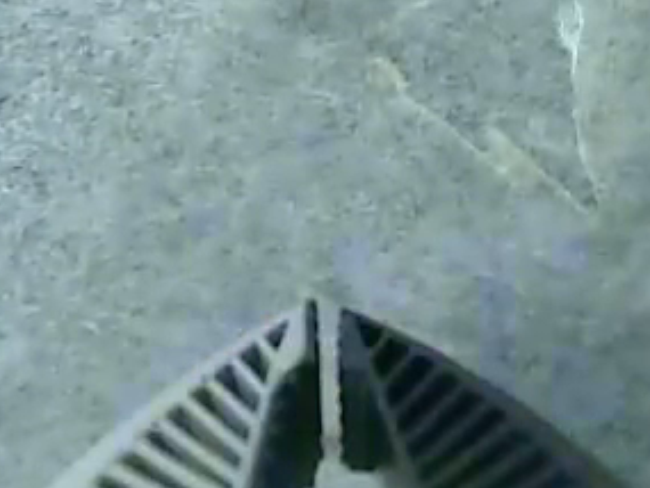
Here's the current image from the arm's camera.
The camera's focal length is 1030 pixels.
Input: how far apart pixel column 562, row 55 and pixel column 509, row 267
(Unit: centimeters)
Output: roughly 3.2 cm
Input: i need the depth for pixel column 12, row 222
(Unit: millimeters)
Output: roughly 162 mm
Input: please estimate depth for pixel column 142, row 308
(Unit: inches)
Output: roughly 6.2 in
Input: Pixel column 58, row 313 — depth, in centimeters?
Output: roughly 16.1 cm
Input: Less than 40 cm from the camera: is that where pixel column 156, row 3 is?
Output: yes
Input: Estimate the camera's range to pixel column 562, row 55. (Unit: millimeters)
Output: roughly 149 mm
